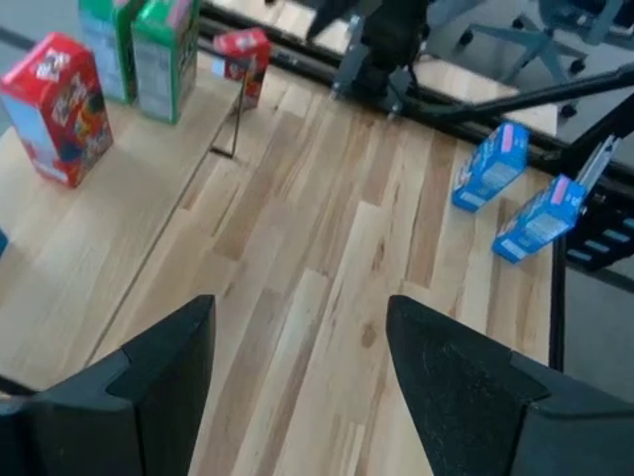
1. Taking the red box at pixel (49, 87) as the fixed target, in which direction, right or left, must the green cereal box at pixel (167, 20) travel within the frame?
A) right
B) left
B
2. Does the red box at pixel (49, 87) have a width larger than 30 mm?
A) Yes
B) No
A
